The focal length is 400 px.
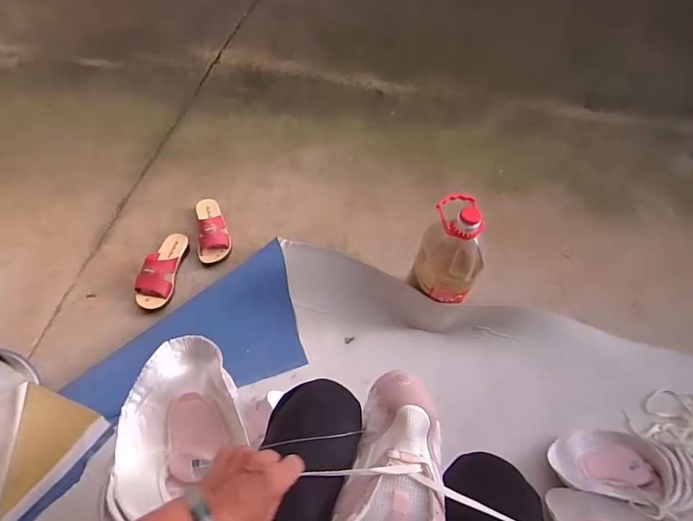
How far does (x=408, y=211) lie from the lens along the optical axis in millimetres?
1367

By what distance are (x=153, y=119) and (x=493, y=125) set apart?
1326 millimetres

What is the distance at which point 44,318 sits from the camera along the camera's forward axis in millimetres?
973

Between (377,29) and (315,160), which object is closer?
(315,160)

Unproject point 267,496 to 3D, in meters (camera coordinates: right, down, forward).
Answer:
(-0.070, 0.208, 0.352)

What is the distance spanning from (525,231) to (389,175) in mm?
494

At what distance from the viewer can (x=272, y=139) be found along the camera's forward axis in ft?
4.782

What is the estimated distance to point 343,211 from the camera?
51.01 inches

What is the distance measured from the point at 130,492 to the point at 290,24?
2.100 metres

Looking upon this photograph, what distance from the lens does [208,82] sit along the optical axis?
65.42 inches

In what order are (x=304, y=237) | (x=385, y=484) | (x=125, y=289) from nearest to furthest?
(x=385, y=484)
(x=125, y=289)
(x=304, y=237)

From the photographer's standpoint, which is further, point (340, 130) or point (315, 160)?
point (340, 130)

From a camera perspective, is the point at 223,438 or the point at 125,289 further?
the point at 125,289

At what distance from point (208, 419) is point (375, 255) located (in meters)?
0.763

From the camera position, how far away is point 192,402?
51.0 centimetres

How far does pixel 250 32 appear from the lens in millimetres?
1930

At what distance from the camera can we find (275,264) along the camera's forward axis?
40.58 inches

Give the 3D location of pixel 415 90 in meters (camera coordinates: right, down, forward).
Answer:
(0.298, -0.737, 1.733)

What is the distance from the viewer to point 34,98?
1.550 meters

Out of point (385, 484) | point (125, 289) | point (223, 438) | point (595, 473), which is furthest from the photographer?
point (125, 289)

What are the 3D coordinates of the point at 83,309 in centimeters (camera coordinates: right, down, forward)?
(-65.7, 12.1, 99.9)

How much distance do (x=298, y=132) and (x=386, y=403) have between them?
1.210 metres

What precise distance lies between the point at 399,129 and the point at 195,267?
103.5 cm
